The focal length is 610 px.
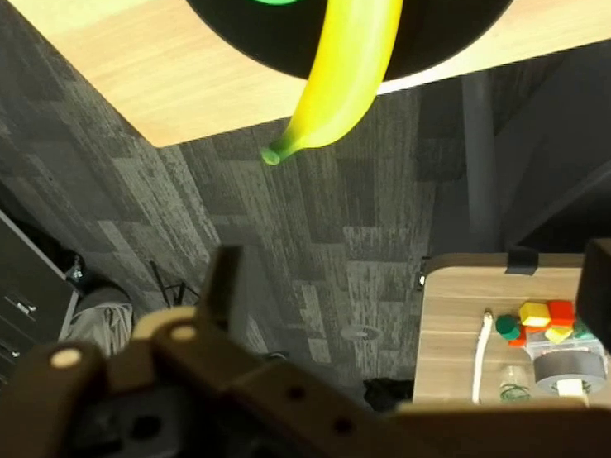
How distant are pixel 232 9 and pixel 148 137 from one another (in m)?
0.204

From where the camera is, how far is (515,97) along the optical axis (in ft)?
5.176

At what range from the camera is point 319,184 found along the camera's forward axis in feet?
6.525

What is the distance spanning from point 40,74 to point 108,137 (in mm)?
270

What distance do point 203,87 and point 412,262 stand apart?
200.8 cm

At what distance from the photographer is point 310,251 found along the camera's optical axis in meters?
2.373

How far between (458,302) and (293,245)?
51.50 inches

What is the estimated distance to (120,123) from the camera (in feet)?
5.991

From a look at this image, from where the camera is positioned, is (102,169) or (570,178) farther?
(102,169)

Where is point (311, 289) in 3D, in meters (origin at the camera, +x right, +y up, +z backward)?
(0.026, -0.268, -2.658)

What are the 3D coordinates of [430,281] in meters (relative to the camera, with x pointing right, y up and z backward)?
(0.214, -0.090, -1.027)

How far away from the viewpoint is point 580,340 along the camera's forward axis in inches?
43.78

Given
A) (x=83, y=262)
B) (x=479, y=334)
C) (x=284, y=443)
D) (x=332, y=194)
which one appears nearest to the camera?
(x=284, y=443)

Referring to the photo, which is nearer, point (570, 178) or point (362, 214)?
point (570, 178)

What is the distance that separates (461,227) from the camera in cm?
166.9

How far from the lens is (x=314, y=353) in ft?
10.822

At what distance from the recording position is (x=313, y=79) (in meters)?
0.318
